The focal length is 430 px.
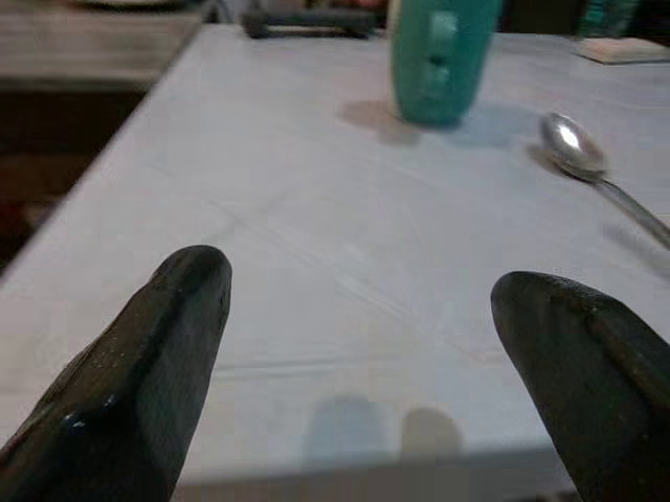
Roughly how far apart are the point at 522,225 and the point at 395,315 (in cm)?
10.7

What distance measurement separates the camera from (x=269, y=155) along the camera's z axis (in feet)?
0.94

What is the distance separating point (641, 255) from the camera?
21.7cm

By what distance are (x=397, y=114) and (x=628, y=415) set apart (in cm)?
33.3

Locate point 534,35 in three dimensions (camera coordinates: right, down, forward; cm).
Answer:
(36.6, -40.5, 79.2)

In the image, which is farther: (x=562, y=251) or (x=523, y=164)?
(x=523, y=164)

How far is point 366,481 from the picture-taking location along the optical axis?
5.18 inches

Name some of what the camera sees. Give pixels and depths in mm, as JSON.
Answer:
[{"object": "mug", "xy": [440, 58], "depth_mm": 285}]

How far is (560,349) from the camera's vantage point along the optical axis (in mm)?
78

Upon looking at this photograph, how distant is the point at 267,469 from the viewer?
0.399 feet

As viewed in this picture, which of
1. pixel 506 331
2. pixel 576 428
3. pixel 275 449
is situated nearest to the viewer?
pixel 576 428

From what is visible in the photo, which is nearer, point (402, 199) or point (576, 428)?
point (576, 428)

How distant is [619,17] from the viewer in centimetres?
73.1

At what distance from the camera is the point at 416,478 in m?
0.13

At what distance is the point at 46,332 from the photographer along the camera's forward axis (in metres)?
0.15

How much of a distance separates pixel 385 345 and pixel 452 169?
6.44 inches

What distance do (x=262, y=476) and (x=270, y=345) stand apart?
45 mm

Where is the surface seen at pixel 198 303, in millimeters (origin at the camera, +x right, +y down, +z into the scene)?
(-26, 10, 80)
